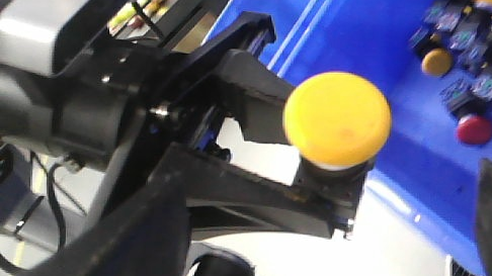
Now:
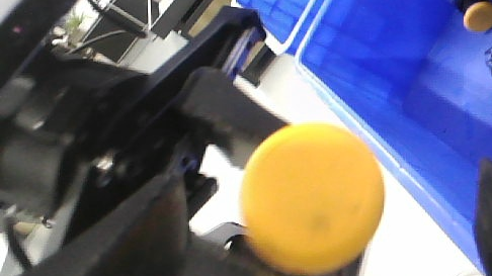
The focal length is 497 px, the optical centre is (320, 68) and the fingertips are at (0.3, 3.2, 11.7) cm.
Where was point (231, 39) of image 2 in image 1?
[248, 37]
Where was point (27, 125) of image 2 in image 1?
[93, 81]
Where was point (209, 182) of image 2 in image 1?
[224, 151]
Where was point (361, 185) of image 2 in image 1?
[376, 110]
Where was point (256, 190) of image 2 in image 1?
[299, 113]
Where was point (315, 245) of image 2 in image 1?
[343, 147]
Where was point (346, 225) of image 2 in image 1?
[365, 135]
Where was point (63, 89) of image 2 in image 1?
[123, 57]
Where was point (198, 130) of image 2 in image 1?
[224, 103]
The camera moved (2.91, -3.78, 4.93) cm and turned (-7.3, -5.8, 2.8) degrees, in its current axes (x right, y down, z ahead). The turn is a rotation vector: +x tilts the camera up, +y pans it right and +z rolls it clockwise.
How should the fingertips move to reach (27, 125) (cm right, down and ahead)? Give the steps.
Same point in image 1: (93, 81)
Lens distortion: small
Without the rotation = (93, 81) rotated by (7.3, 5.8, -2.8) degrees = (150, 28)
Disparity in x = 150 - 27 = 123 px
Pixels from centre = 150 - 320 = -170 px
Depth = (focal length * move right - pixels from centre * move ahead) / disparity = (497 * 2.91 - (-170) * 4.93) / 123 = (1446.27 - (-838.1)) / 123 = 2284.37 / 123 = 18.6 cm
Right of the camera ≈ -10.8 cm
Down from the camera ≈ 2.1 cm
Offset = (right, down, depth) - fingertips = (-10.8, 2.1, 18.6) - (0.3, 3.2, 11.7) = (-11.1, -1.1, 6.9) cm
If I closed now, would that point be between the fingertips? no
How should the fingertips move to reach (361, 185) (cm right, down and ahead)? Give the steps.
Same point in image 1: (376, 110)
Lens distortion: small
Without the rotation = (376, 110) rotated by (7.3, 5.8, -2.8) degrees = (428, 43)
Disparity in y = 43 - 185 = -142 px
Pixels from centre = 43 - 68 = -25 px
Depth = (focal length * move down - pixels from centre * move ahead) / disparity = (497 * (-3.78) - (-25) * 4.93) / (-142) = (-1878.66 - (-123.25)) / (-142) = -1755.41 / (-142) = 12.4 cm
Right of the camera = (x - centre x) * depth / focal length = (361 - 320) * 12.4 / 497 = 1.0 cm
Down from the camera = (y - centre y) * depth / focal length = (185 - 68) * 12.4 / 497 = 2.9 cm
Offset = (right, down, depth) - fingertips = (1.0, 2.9, 12.4) - (0.3, 3.2, 11.7) = (0.7, -0.3, 0.7) cm
If I closed now, would that point be between the fingertips? maybe
